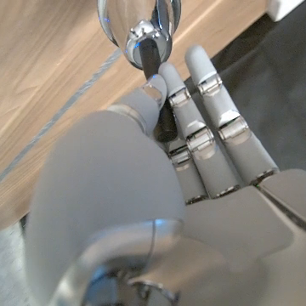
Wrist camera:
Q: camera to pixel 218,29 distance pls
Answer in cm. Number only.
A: 47.3
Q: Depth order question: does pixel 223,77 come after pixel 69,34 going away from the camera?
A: Yes.
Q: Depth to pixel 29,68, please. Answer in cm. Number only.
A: 34.2
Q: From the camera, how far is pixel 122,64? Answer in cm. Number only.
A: 42.8
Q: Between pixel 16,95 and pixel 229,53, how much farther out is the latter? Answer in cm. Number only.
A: 18.7
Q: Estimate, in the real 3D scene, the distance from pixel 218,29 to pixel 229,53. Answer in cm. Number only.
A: 10.9
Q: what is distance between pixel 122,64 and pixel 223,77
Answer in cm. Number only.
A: 31.5
